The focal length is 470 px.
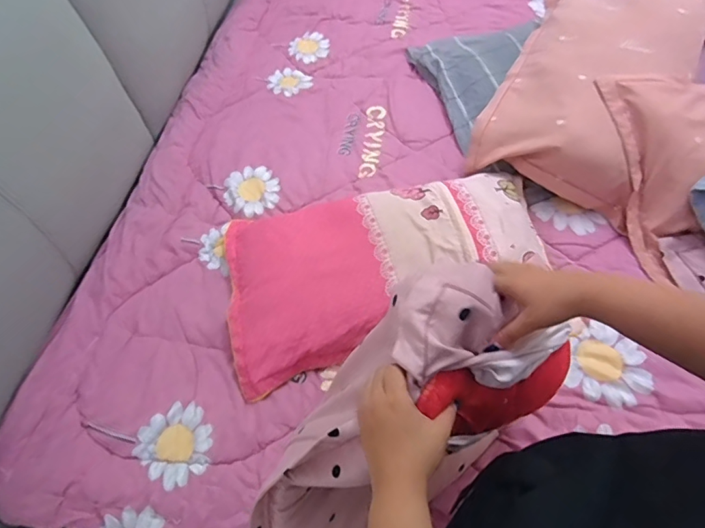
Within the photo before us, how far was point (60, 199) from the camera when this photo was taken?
95.6 cm

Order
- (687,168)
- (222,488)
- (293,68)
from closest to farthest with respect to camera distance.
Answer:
(222,488) → (687,168) → (293,68)

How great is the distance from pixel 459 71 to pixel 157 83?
788 mm

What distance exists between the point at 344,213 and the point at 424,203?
0.541ft

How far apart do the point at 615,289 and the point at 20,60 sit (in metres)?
1.066

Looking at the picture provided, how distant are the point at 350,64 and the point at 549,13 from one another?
541mm

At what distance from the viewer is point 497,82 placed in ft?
3.896

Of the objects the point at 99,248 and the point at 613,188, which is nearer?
the point at 613,188

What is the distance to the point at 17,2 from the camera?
895mm

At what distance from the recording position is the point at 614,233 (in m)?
0.983

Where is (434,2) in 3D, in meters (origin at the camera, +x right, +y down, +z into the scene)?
(0.267, -0.847, 1.518)

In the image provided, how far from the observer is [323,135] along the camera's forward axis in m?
1.227

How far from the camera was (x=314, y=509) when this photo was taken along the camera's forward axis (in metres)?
0.634

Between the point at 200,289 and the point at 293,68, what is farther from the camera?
the point at 293,68

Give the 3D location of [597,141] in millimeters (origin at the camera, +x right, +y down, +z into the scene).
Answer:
(501, -250, 941)

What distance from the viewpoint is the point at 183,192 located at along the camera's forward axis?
116.0cm

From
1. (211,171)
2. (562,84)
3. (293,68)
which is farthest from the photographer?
(293,68)

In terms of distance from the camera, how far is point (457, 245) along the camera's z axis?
2.977 ft

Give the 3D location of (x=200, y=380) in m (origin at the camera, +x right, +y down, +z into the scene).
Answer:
(-0.285, 0.218, 0.896)

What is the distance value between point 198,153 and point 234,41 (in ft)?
1.513

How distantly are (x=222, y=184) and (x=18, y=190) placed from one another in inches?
16.25

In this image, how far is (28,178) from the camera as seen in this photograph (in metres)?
0.900

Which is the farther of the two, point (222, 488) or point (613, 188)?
point (613, 188)
